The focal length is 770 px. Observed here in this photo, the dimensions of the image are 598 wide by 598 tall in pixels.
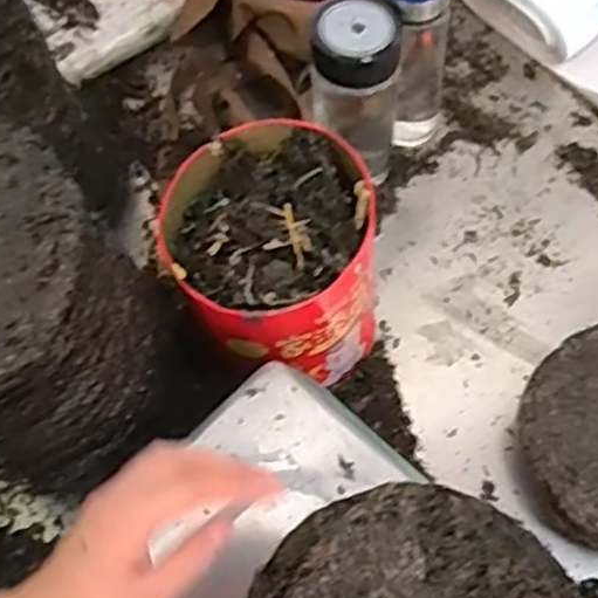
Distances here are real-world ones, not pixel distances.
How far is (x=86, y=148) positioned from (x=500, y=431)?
1.511ft

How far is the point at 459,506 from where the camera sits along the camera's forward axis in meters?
0.460

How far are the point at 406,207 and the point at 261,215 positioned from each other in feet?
0.760

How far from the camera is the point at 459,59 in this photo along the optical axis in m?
0.895

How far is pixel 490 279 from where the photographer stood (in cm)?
75.9

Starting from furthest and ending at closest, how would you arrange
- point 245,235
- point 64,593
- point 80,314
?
1. point 245,235
2. point 80,314
3. point 64,593

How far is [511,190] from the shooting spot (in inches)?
31.79

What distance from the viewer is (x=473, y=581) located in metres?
0.434

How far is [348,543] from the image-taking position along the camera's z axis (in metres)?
0.437

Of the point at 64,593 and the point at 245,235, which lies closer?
the point at 64,593

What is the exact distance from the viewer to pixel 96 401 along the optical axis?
53.7 centimetres

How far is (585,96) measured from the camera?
2.814 ft

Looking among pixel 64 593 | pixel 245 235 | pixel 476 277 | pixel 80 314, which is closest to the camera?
pixel 64 593

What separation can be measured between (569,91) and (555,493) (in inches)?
18.42

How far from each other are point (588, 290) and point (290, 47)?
0.395m

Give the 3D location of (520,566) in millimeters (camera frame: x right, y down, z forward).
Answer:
(131, 158, 432)

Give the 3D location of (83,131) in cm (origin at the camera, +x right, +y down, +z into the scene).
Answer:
(-19.4, -14.7, 76.0)

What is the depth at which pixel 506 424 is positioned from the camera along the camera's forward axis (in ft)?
2.239

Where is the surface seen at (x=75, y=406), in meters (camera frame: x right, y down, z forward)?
(-0.147, 0.073, 0.522)

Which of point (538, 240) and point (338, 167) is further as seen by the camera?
point (538, 240)

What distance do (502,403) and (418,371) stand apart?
83 millimetres
